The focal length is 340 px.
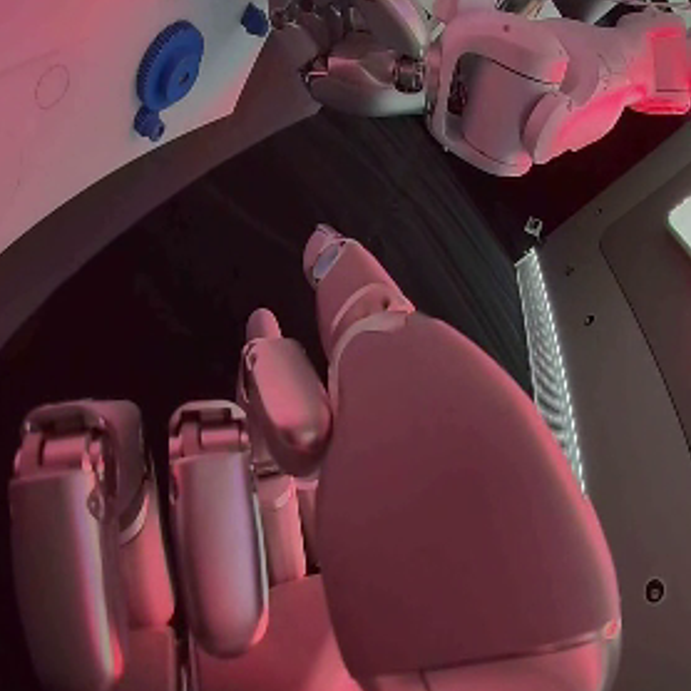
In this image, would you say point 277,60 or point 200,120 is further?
point 277,60

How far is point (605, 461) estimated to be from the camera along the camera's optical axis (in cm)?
124.2

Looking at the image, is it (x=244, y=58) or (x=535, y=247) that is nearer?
(x=244, y=58)

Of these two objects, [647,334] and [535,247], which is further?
[535,247]

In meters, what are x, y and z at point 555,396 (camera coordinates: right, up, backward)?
(1.214, -0.221, -1.697)

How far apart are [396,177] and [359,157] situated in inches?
12.76

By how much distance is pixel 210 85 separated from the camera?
28.6 centimetres

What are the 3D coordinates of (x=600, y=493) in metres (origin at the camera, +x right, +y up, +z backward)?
(1.144, -0.516, -1.176)

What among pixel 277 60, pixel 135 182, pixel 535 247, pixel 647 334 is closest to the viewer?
pixel 135 182

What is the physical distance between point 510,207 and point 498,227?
183mm

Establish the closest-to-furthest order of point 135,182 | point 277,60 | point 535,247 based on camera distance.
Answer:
point 135,182, point 277,60, point 535,247

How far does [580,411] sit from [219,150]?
1.862m

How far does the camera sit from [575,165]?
2.355 metres

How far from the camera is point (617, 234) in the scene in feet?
6.367

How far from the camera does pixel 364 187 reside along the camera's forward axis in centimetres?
132.8

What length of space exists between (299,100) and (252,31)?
1.220ft

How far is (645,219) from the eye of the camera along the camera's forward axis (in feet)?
5.800

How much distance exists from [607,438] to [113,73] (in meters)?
1.880

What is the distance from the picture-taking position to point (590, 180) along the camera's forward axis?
236.0 centimetres

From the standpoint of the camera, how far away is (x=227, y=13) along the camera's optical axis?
226 millimetres

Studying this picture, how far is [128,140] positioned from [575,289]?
8.482 feet

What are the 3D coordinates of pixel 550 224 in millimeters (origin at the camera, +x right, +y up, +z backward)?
(1831, 900, -2620)

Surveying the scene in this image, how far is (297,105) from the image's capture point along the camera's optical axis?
1.978 feet
